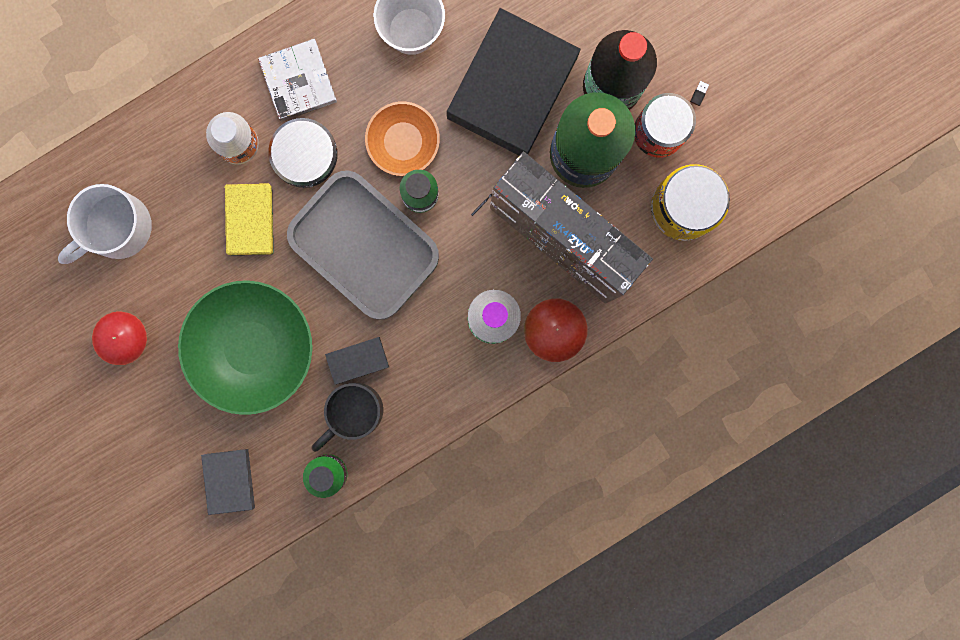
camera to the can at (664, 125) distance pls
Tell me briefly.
About 2.32m.
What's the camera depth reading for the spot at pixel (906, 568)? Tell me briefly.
Looks like 3.17m.
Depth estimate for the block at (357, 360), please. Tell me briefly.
2.40m.
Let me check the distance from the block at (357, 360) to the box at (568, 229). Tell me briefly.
roughly 0.38m
